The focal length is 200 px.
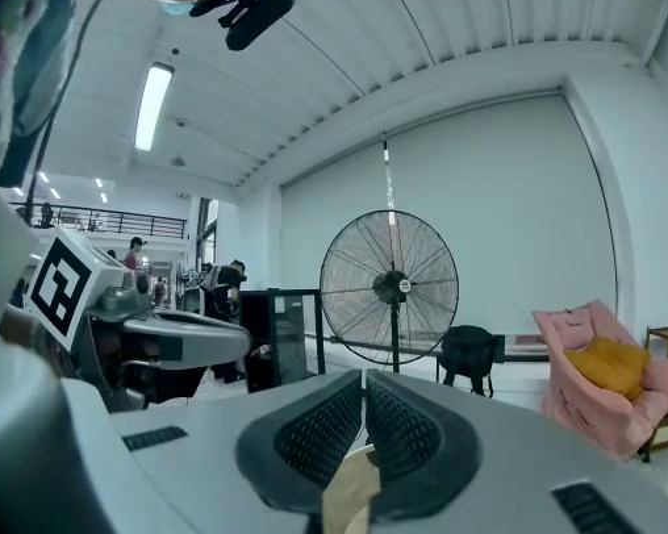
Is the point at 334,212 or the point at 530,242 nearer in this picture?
the point at 530,242

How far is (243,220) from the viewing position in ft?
11.414

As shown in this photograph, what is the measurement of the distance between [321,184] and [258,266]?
1521 millimetres

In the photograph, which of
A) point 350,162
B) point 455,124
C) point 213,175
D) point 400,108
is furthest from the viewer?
point 213,175

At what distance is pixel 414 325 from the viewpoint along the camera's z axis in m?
0.937

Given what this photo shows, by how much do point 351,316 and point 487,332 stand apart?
96.9 centimetres

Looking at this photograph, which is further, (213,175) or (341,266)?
(213,175)

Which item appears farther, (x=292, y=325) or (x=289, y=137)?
(x=289, y=137)

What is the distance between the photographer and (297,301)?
4.749 feet

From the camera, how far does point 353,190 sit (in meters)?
2.093

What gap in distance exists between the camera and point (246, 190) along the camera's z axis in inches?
135.09

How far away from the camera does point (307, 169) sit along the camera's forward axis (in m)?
2.600

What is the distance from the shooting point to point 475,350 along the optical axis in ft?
3.399

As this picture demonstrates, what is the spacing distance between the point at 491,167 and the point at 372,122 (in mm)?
1198

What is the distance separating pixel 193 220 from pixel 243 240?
17.079ft

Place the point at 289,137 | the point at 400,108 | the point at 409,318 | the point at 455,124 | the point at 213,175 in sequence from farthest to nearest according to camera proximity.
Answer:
the point at 213,175
the point at 289,137
the point at 400,108
the point at 455,124
the point at 409,318

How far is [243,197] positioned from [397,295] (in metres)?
3.609

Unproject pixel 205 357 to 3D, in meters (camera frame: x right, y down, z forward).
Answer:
(-0.097, 0.065, 0.131)

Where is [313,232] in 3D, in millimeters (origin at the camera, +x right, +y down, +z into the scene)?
(-256, -431, 2475)

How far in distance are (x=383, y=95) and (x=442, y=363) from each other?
2.415 meters

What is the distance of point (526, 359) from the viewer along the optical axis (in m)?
0.975

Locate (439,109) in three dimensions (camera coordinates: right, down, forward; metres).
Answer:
(0.911, -1.473, 1.406)

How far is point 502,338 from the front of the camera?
3.517ft
